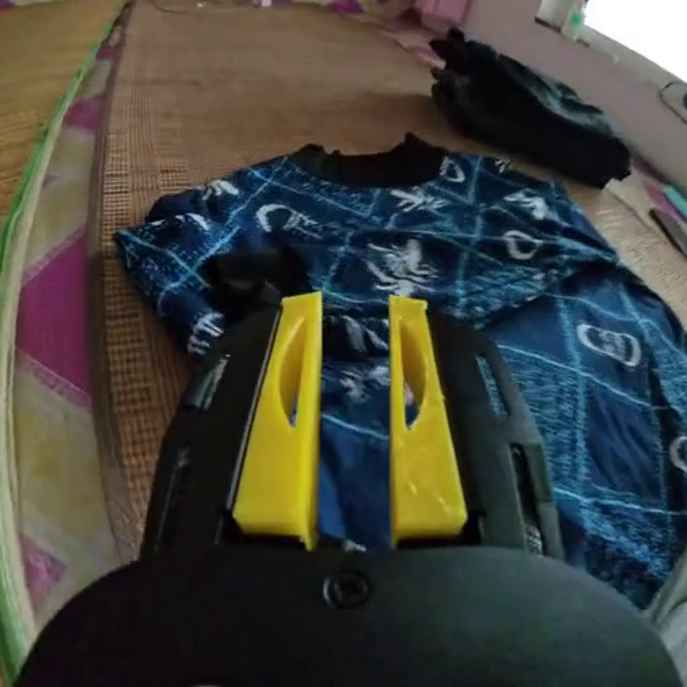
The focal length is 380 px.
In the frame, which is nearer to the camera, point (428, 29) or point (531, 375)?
point (531, 375)

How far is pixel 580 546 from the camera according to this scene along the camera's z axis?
223 mm

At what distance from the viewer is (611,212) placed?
589mm

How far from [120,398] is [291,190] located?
27.0 cm

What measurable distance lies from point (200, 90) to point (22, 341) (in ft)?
1.611

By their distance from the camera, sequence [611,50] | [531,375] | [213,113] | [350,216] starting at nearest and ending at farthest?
[531,375] < [350,216] < [213,113] < [611,50]

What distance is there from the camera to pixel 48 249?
0.927 ft

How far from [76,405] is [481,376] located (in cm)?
25.6

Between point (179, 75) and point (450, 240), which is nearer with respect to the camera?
point (450, 240)

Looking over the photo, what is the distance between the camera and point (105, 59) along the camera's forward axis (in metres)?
0.570

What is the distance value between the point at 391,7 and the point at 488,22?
541 millimetres

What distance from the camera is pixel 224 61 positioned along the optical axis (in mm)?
619

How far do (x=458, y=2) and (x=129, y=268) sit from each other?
6.478 ft

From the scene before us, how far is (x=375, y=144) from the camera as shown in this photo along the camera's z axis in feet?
1.647

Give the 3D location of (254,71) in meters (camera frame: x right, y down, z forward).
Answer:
(-0.180, -0.517, 0.611)

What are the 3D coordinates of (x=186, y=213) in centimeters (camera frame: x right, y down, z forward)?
(-13.6, -10.8, 30.2)

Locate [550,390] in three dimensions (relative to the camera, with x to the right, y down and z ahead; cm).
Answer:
(17.1, 4.2, 29.1)

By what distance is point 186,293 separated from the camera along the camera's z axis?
250 mm

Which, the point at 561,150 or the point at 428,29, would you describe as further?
the point at 428,29

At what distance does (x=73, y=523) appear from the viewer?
18.6 cm

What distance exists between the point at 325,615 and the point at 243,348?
68 mm

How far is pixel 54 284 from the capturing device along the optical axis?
26.7 cm

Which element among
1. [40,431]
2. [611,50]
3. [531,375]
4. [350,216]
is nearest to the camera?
[40,431]
